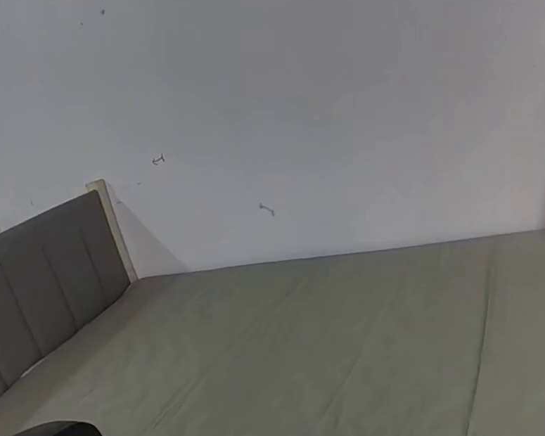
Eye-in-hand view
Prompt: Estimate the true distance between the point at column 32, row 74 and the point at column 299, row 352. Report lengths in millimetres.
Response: I'd say 1418 mm.

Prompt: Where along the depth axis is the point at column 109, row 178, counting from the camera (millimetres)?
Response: Close to 1360 mm.

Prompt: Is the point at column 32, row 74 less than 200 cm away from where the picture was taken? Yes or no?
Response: Yes.

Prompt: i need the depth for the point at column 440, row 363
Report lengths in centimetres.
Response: It's 58.9 cm away.

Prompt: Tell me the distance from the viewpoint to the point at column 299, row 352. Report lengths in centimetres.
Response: Looks like 73.3 cm.

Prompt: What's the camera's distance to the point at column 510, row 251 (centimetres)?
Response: 88.1 cm or so.

